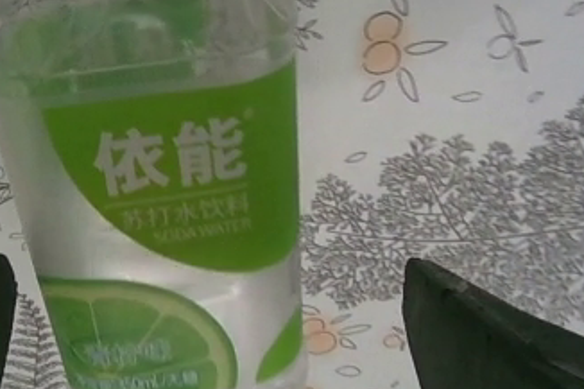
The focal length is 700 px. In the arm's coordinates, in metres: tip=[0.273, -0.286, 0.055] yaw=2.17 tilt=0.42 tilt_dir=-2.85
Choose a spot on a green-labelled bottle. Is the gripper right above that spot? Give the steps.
Green-labelled bottle: at (144, 162)
Where the gripper would land: (205, 269)
Error right in the image ≈ -0.012 m
Error up in the image ≈ 0.031 m
Image right, in the arm's axes = (cos(yaw), sin(yaw)) = (cos(2.17), sin(2.17)) = (-0.564, 0.826)
Image up, in the arm's axes = (-sin(yaw), cos(yaw)) = (-0.826, -0.564)
Move = error right × image right + error up × image up = -0.012 × (-0.564, 0.826) + 0.031 × (-0.826, -0.564) = (-0.019, -0.027) m
New position = tip + move = (0.273, -0.286) + (-0.019, -0.027) = (0.254, -0.313) m
Distance to move = √((-0.019)² + (-0.027)²) = 0.033 m
Lined up (within 0.02 m)? 0.033 ≥ 0.02, so no
